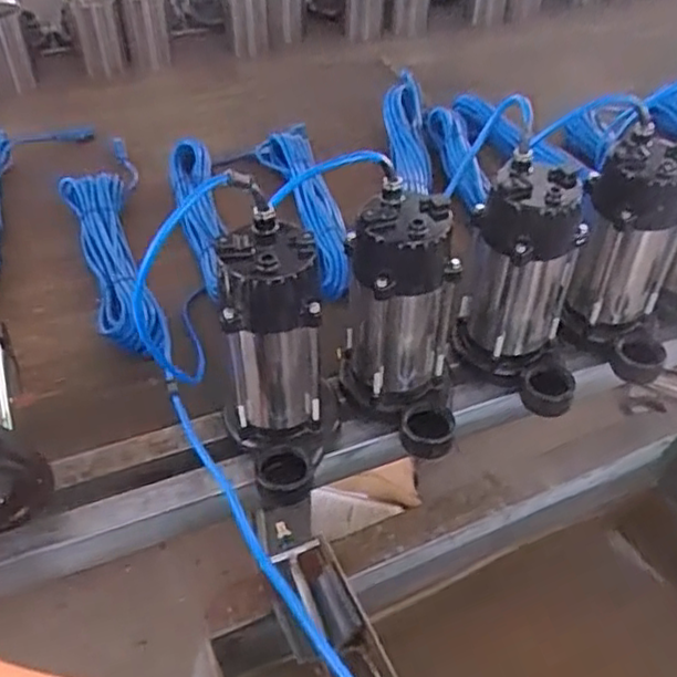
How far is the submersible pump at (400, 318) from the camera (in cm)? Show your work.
Endpoints: (419, 193), (407, 453)
Actual span: about 25.8 cm
Span in pixels = sqrt((419 - 407)^2 + (453 - 193)^2) = 260 px
Focal length: about 720 px
Depth = focal length * actual span / span in pixels = 720 * 25.8 / 260 = 71.4 cm
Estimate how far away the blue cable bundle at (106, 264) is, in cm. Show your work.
Endpoints: (91, 173), (144, 355)
Actual span: about 24.8 cm
Span in pixels = sqrt((144 - 91)^2 + (355 - 173)^2) = 190 px
Depth = focal length * actual span / span in pixels = 720 * 24.8 / 190 = 94.0 cm
